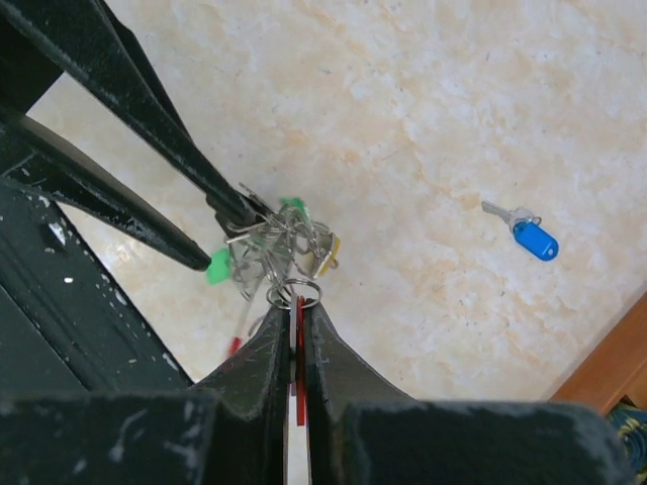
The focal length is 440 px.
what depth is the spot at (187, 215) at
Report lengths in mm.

roughly 339 millimeters

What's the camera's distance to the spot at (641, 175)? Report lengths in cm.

roughly 41.9 centimeters

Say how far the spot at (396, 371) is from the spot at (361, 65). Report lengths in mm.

roughly 261 millimeters

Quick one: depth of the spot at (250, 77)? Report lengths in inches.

roughly 13.5 inches

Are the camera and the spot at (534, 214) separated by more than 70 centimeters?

no

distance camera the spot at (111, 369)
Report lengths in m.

roughly 0.332 meters

